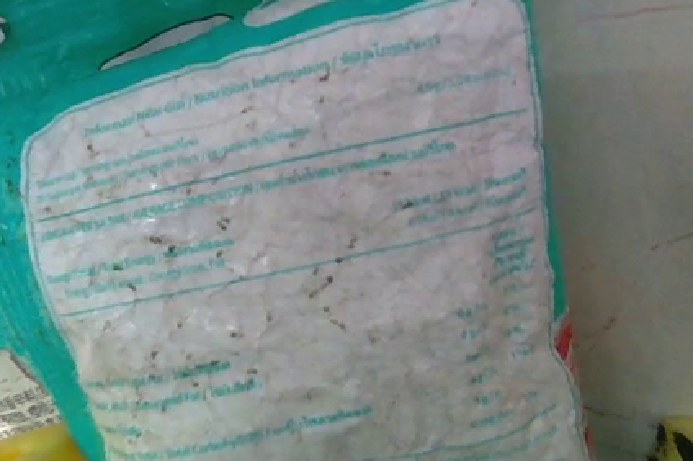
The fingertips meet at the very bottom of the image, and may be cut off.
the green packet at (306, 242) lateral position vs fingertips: Left: 7 mm.
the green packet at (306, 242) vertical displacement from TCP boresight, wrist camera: Up: 41 mm.
